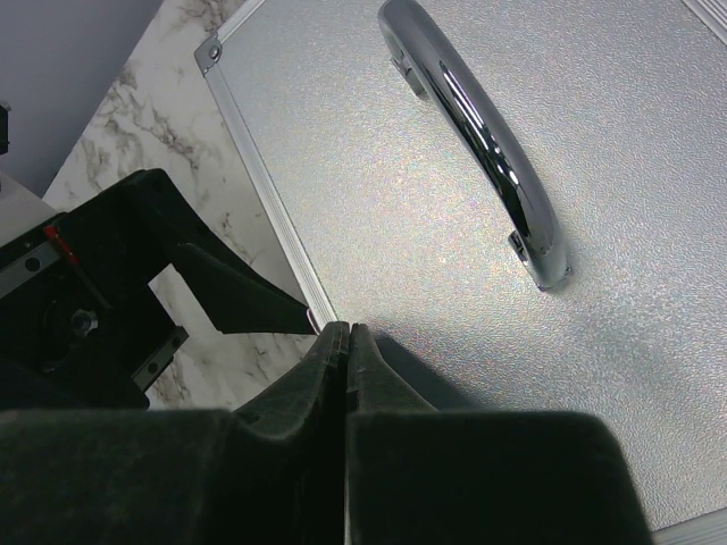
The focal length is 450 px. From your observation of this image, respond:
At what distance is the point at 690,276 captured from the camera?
11.6 centimetres

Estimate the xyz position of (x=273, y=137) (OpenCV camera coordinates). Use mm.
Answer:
(-38, -56, 181)

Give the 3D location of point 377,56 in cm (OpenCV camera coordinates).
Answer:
(0.4, -8.1, 16.3)

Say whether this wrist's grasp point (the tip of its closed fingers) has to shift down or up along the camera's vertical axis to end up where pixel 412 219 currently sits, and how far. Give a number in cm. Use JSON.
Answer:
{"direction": "up", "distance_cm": 3.9}

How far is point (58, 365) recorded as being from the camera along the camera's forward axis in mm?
192

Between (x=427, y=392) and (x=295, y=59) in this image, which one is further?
(x=295, y=59)

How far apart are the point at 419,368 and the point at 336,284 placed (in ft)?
0.14

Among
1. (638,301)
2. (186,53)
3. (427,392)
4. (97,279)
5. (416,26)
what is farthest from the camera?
(186,53)

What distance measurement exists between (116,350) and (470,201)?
19.4cm

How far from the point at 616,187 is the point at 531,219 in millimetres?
46

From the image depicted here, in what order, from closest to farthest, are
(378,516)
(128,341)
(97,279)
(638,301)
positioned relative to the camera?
(378,516), (638,301), (97,279), (128,341)

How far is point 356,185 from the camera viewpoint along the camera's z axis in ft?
0.54

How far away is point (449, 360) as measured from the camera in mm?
143

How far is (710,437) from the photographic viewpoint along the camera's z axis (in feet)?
0.36

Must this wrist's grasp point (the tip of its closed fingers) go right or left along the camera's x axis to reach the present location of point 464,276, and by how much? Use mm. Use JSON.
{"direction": "right", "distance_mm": 37}

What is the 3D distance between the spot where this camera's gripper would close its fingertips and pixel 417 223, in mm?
44

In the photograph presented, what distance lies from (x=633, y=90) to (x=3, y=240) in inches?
9.48

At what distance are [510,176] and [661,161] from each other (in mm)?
59

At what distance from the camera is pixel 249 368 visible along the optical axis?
37.6 cm

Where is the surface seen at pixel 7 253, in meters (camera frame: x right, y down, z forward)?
(-0.152, -0.009, 0.185)

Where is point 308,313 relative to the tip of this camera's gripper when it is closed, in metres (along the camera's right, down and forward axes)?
(-0.024, 0.000, 0.077)

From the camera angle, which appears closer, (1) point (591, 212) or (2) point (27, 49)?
(1) point (591, 212)

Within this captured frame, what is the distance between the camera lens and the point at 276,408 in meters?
0.08

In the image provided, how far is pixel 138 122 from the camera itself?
1.544 ft

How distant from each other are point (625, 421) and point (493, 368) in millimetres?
37

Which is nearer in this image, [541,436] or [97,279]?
[541,436]

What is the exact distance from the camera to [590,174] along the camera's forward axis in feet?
0.43
